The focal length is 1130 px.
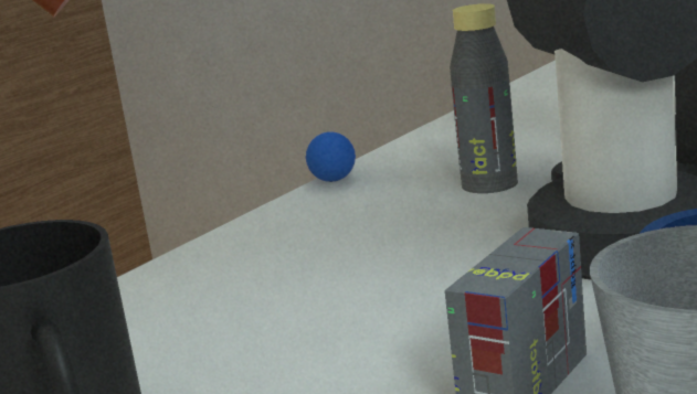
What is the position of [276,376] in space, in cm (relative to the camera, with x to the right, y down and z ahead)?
(-3.8, 9.5, 59.6)

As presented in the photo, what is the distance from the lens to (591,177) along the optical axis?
66.3cm

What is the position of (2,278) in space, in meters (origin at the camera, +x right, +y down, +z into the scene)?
(-0.163, 0.039, 0.532)

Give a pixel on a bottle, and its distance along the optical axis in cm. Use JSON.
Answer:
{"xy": [482, 103], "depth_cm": 81.0}

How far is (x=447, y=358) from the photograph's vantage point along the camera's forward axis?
592mm

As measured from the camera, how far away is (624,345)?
16.64 inches

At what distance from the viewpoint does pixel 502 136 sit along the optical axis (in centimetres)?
82.0

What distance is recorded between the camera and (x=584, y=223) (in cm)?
65.4

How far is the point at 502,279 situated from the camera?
511mm

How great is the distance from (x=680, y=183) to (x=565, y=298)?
0.619 ft

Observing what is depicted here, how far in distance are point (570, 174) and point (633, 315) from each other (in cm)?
27.4

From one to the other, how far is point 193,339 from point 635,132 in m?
0.280

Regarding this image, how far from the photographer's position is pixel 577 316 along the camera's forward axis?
561 mm

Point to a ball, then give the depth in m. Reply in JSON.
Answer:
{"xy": [330, 157], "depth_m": 0.883}

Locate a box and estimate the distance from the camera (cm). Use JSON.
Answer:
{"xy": [516, 327], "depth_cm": 50.4}

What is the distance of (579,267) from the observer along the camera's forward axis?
0.558 m

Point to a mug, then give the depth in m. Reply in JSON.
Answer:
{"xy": [12, 339], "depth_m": 0.459}
